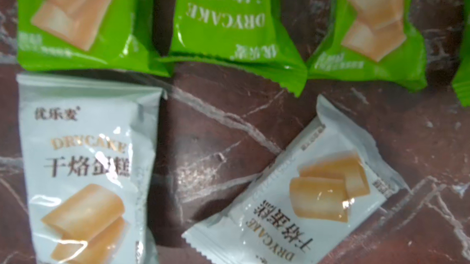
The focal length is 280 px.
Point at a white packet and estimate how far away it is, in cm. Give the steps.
Position in the image: (265, 245)
Opposite edges: (263, 173), (336, 245)
Size in pixels = √((336 − 263)² + (245 − 173)²) = 103 px
Physical size ≈ 4.3 cm
Depth = focal length × physical size ÷ size in pixels = 280 × 4.3 ÷ 103 = 11.7 cm
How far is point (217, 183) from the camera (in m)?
0.127
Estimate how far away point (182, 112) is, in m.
0.119
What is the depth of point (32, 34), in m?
0.093
